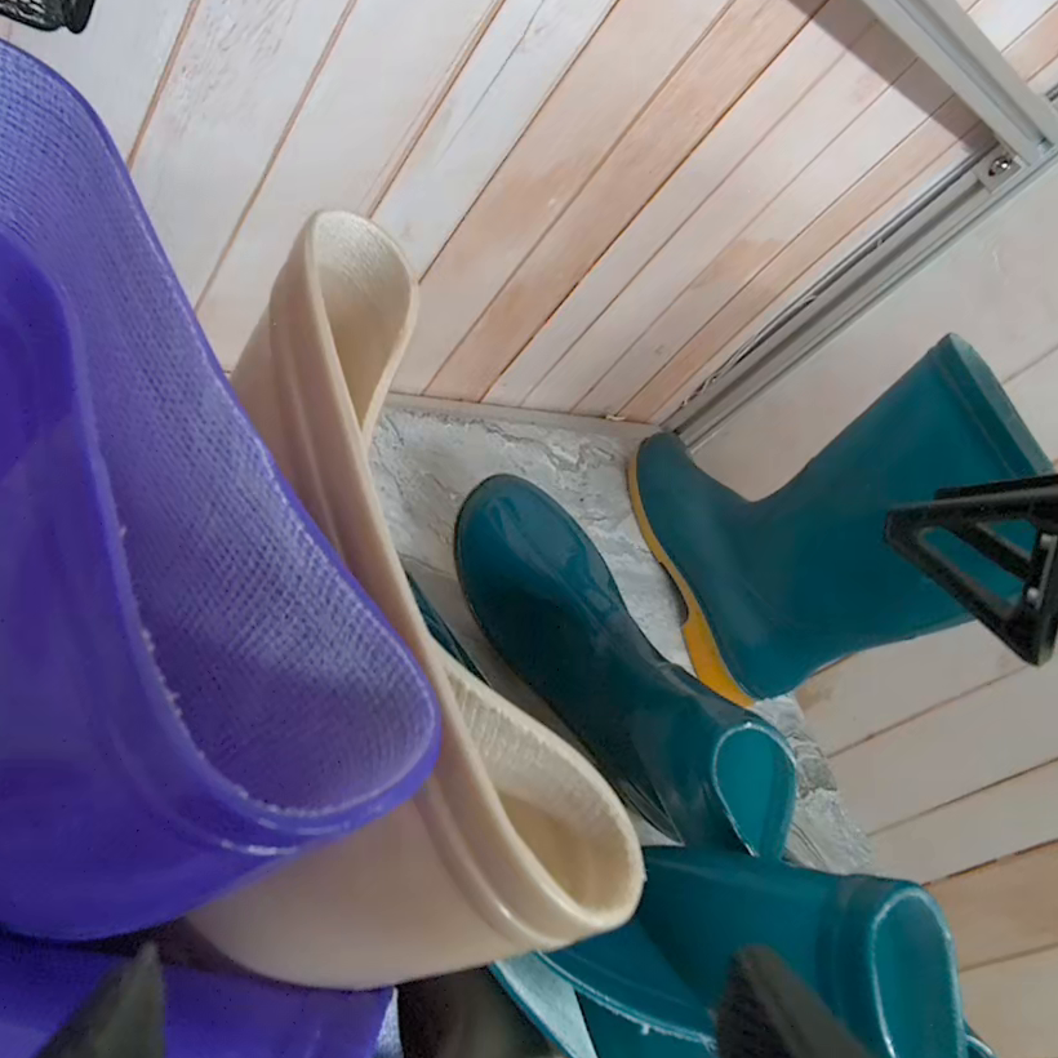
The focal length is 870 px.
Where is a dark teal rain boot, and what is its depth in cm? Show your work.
Location: (795, 583)
Edge pixels: (674, 581), (1035, 442)
Apparent size = sqrt((1035 - 674)**2 + (581 - 442)**2) = 387 px
Physical size ~ 25.9 cm
Depth = focal length * physical size / apparent size = 870 * 25.9 / 387 = 58.2 cm
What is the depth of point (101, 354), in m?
0.15
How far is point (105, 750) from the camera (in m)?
0.13
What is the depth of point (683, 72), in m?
0.51
